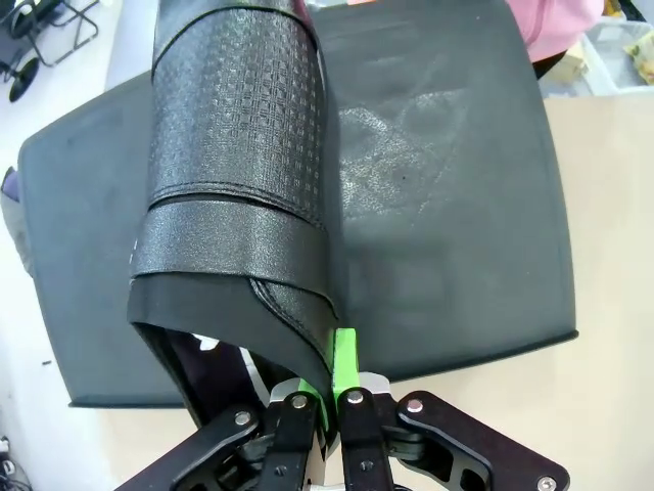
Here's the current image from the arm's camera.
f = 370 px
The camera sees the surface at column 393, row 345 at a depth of 23.2 cm.
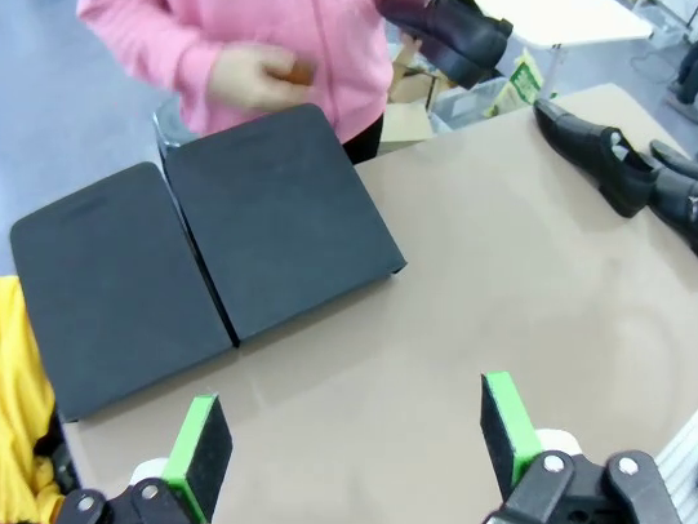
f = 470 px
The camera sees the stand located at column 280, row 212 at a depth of 54.3 cm.
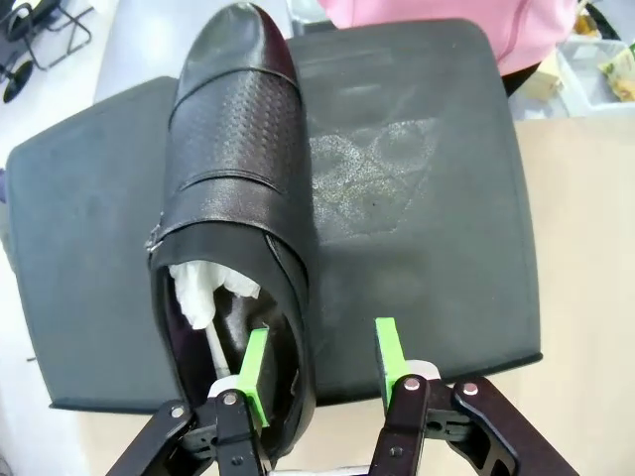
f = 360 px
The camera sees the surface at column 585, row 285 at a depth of 27.6 cm.
